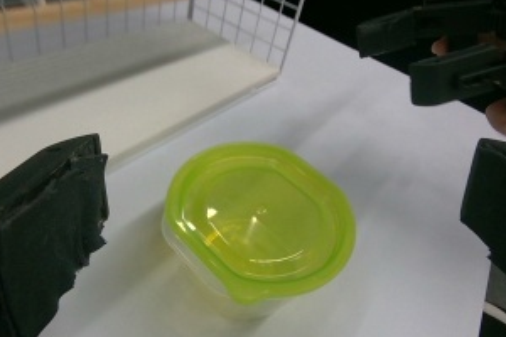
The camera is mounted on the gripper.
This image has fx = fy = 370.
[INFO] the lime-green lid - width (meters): 0.100
